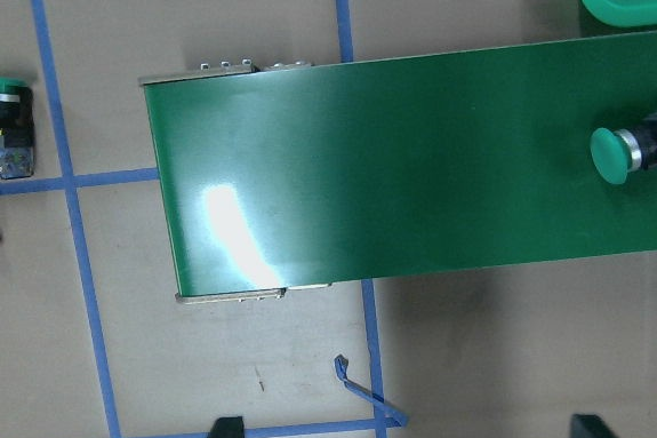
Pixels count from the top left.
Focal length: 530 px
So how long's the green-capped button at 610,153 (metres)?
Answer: 0.038
